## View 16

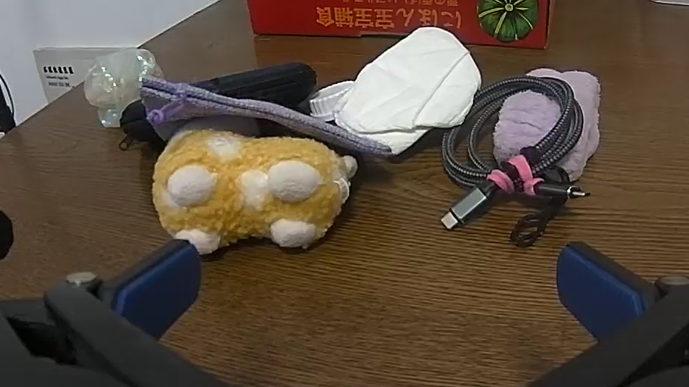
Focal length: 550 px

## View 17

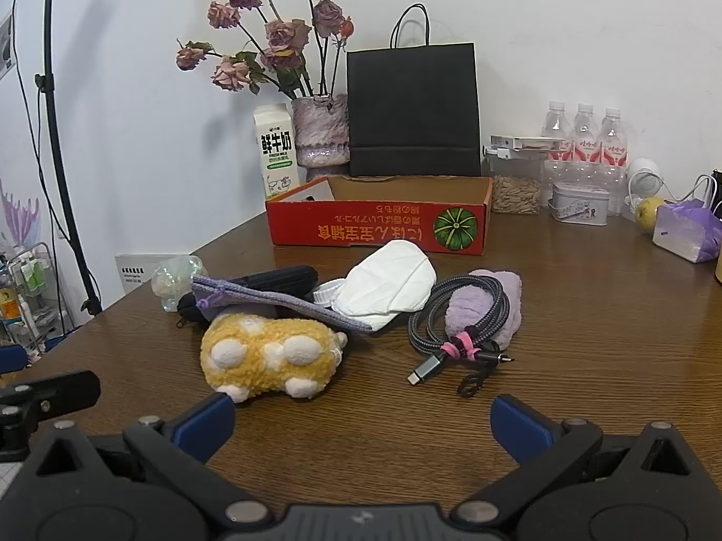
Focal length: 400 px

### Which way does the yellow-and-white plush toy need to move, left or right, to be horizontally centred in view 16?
Right.

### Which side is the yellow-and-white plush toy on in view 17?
Left.

